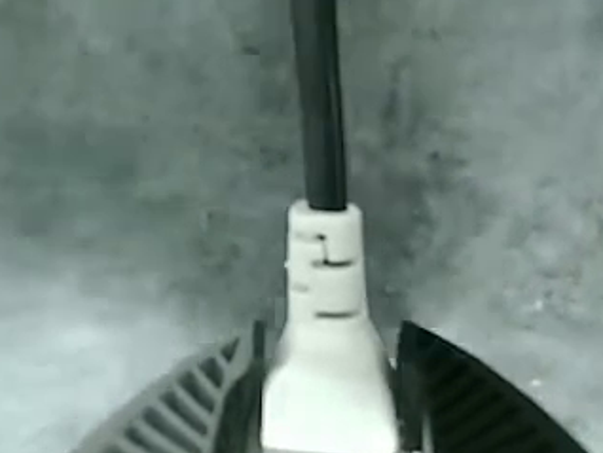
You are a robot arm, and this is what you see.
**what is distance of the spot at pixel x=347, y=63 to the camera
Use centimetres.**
roughly 12 cm

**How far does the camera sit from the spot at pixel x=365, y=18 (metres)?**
roughly 0.11 m

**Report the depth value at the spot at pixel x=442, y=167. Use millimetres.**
roughly 121 mm

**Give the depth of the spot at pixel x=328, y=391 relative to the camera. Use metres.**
roughly 0.11 m

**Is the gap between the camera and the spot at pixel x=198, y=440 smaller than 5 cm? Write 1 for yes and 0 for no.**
0

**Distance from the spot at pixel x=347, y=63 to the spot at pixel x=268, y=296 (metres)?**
roughly 0.04 m

